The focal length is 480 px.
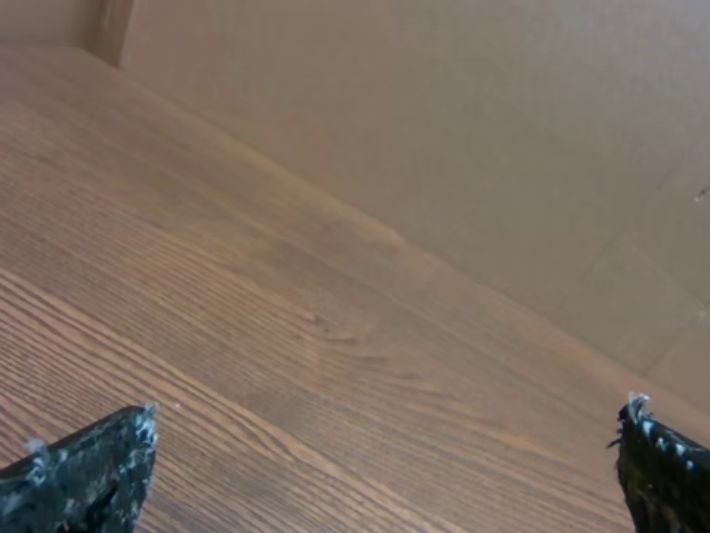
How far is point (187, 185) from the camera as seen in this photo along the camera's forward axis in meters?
0.496

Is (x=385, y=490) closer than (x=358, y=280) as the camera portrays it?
Yes

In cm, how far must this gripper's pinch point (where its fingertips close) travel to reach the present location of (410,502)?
23.1

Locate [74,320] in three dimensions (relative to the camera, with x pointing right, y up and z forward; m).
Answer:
(-0.170, -0.033, 0.306)

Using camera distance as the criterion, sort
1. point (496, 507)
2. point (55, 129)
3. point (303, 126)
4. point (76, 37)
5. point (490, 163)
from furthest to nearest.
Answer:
point (76, 37) → point (303, 126) → point (490, 163) → point (55, 129) → point (496, 507)

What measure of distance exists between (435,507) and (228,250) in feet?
0.880

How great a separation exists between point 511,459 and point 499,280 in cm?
29.3

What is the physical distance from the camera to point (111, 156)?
47.9 centimetres

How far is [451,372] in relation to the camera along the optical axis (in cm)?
42.6

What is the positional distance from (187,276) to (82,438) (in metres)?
0.316

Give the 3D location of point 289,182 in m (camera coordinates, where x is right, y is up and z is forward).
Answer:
(-0.080, 0.104, 0.608)

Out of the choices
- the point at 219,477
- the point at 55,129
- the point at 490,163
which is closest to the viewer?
the point at 219,477

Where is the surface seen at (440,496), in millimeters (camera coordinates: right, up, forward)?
(56, -150, 309)

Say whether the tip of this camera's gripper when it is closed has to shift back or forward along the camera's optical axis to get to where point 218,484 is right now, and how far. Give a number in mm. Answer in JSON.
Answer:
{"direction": "forward", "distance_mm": 162}

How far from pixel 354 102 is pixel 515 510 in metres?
0.465

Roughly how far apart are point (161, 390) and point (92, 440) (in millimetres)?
226

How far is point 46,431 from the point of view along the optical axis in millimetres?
245

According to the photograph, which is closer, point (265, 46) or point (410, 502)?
point (410, 502)

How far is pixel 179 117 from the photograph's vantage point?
625 mm

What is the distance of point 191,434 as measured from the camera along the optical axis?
274mm

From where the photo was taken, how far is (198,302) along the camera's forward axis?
14.32 inches

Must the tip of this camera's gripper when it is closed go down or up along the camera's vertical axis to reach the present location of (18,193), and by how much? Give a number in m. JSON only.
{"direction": "up", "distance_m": 0.089}

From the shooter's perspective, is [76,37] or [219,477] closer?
[219,477]

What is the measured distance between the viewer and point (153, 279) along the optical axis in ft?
1.195

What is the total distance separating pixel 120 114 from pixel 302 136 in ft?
0.676

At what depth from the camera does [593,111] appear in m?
0.514

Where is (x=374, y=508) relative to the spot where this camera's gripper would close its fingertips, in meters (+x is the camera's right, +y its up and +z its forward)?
(0.006, -0.109, 0.187)
